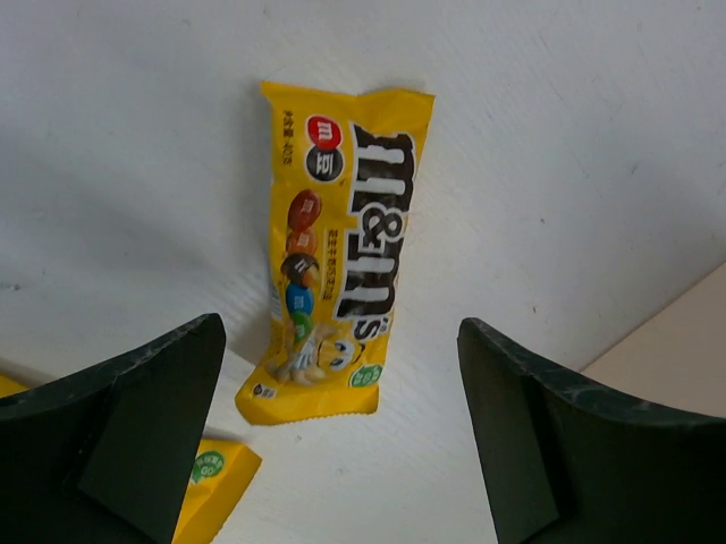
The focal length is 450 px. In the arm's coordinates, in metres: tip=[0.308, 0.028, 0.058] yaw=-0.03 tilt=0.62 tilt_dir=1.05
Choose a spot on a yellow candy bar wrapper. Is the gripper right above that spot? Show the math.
Yellow candy bar wrapper: pixel (342, 251)
Where the gripper would land: (326, 307)
Error right in the image: about 0.007 m
Error up in the image: about 0.020 m
Image right, in the arm's axes = (cos(yaw), sin(yaw)) = (cos(-0.03), sin(-0.03)) = (1.000, -0.030)
Image up, in the arm's axes = (-sin(yaw), cos(yaw)) = (0.030, 1.000)
Move = error right * image right + error up * image up = 0.007 * (1.000, -0.030) + 0.020 * (0.030, 1.000) = (0.008, 0.020) m
Target = tip + move = (0.308, 0.028) + (0.008, 0.020) = (0.316, 0.048) m
Distance to move = sqrt(0.008^2 + 0.020^2) = 0.022 m
Lined up (within 0.02 m)? 0.022 >= 0.02, so no
